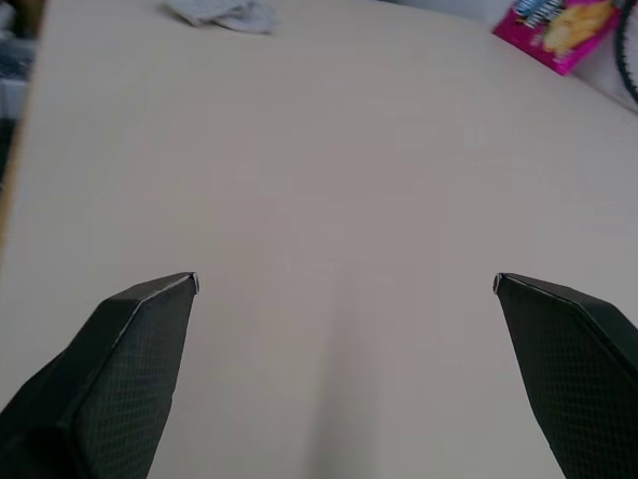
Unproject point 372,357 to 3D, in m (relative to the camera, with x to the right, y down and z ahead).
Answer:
(0.022, 0.049, 0.176)

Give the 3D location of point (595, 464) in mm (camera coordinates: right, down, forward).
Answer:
(43, 35, 64)

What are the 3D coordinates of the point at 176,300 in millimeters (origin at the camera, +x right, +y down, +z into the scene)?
(-31, 13, 91)

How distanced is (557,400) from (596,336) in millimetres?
16

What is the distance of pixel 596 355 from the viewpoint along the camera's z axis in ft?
0.21

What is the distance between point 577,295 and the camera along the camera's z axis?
7.6 cm

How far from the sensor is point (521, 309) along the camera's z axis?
0.301 ft

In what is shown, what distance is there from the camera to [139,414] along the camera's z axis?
0.229 ft

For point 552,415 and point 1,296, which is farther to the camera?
point 1,296

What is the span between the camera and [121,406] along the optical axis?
6.4cm

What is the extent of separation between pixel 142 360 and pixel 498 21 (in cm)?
100.3

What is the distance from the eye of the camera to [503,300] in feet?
0.33

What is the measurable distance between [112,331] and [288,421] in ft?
0.33

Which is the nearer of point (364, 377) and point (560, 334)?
point (560, 334)

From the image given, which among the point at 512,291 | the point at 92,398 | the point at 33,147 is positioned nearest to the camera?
the point at 92,398

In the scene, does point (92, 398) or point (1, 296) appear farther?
point (1, 296)

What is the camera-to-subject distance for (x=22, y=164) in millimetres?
222

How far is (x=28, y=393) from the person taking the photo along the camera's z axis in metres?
0.06

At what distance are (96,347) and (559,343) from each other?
78mm

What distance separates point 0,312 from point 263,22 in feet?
1.36

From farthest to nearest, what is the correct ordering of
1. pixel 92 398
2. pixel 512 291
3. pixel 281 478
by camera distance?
pixel 281 478, pixel 512 291, pixel 92 398

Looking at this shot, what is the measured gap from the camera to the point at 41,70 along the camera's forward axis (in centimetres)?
30.3
